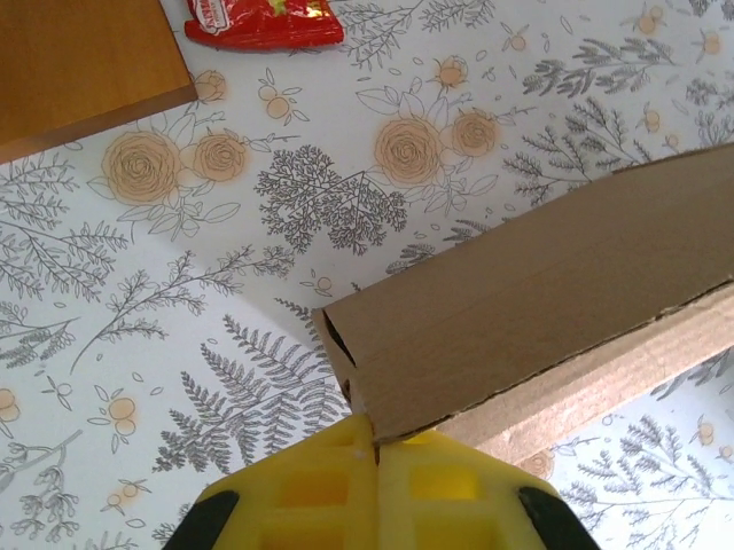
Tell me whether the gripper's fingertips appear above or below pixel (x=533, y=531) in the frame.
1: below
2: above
2
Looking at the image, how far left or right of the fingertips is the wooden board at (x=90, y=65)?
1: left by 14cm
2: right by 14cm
1
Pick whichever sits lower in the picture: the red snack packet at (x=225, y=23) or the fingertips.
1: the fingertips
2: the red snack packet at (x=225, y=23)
1
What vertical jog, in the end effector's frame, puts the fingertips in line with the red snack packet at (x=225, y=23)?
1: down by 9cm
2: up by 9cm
2
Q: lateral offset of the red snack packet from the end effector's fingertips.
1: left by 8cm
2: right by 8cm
1
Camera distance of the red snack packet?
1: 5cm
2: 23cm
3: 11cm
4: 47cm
2
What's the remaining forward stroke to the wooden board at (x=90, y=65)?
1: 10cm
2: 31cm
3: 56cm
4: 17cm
4
